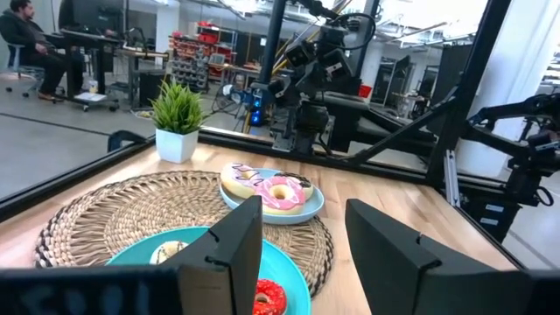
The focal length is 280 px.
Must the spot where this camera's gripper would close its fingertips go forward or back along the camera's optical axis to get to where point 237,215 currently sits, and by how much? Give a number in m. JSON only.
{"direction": "back", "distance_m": 0.023}

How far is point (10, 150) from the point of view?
2406 mm

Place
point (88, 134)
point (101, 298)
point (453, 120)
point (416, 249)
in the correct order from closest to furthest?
point (101, 298)
point (416, 249)
point (453, 120)
point (88, 134)

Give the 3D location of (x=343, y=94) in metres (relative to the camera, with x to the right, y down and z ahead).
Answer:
(0.232, -0.251, 1.079)

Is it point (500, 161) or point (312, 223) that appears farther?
point (500, 161)

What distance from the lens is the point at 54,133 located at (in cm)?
292.9

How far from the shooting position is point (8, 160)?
7.397 ft

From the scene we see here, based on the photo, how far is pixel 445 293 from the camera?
0.180 feet

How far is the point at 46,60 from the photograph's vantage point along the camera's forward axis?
376.4 centimetres

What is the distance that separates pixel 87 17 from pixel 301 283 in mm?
5014

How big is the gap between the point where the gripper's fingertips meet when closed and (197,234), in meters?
0.299

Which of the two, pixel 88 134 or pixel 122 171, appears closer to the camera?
pixel 122 171

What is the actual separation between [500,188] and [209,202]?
30.40 inches

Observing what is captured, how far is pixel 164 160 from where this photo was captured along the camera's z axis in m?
0.675

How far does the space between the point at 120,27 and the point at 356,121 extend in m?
4.470

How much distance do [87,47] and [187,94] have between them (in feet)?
14.256

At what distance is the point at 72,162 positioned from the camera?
237.9 cm

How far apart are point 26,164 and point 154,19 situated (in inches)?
124.97

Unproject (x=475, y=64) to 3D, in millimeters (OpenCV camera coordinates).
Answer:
(453, -227, 658)

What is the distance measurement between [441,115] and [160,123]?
0.692 metres

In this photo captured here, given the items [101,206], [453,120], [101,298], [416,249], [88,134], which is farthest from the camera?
[88,134]

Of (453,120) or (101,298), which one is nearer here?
(101,298)

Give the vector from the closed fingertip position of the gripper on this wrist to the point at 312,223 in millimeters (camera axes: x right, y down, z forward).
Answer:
(40, 85, 359)

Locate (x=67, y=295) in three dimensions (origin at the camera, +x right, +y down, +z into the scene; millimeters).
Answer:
(-27, 17, 35)

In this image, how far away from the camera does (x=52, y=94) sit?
3.923 m

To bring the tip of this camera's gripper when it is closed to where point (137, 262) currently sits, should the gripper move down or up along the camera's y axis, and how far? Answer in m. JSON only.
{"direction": "down", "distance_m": 0.091}

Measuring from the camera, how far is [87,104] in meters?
3.860
